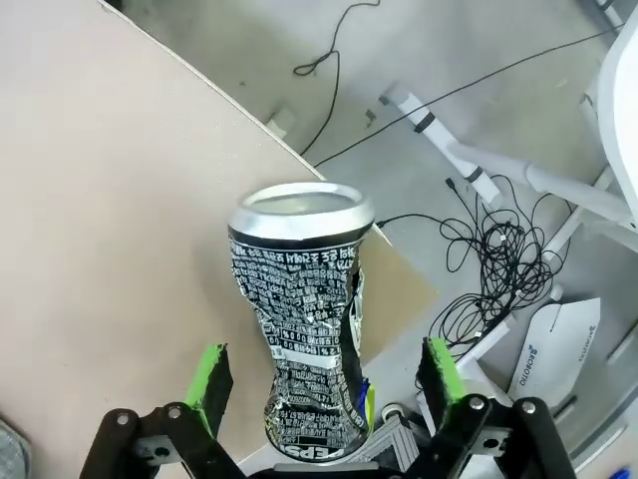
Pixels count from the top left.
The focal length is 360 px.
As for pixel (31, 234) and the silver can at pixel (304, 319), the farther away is pixel (31, 234).
